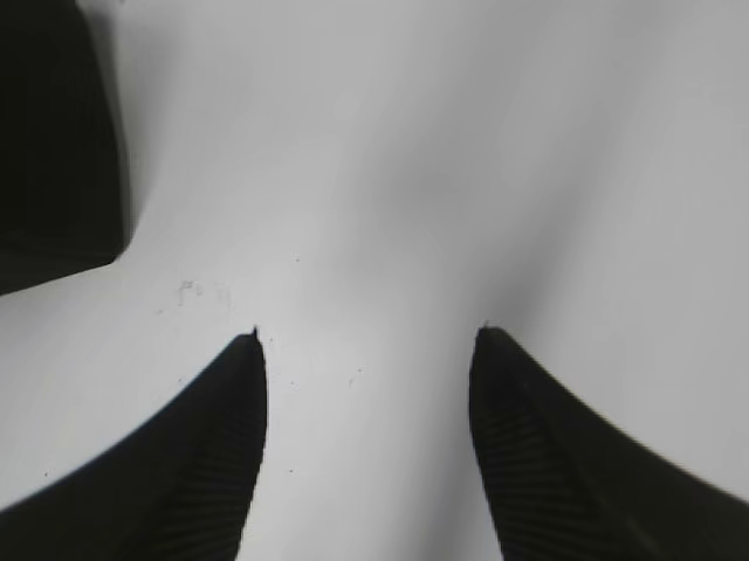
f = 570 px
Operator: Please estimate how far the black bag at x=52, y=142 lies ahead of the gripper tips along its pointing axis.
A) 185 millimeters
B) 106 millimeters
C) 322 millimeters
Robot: A
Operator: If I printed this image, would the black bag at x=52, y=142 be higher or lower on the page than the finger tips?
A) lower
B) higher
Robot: B
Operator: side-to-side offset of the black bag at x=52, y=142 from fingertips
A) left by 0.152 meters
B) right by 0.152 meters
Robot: A
